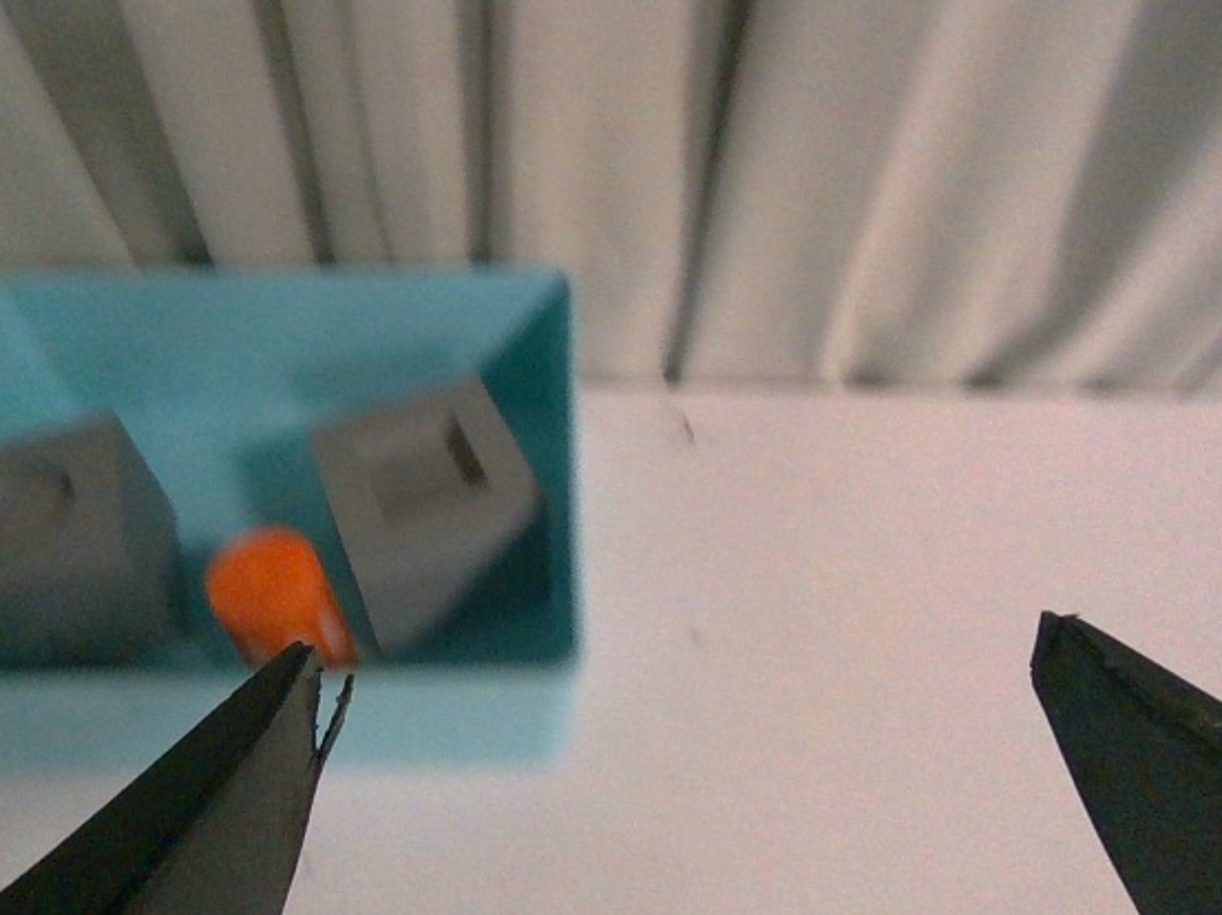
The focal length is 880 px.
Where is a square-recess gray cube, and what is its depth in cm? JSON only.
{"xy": [36, 558], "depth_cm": 37.1}
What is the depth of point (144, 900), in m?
0.07
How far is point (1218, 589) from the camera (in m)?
0.46
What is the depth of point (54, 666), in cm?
39.8
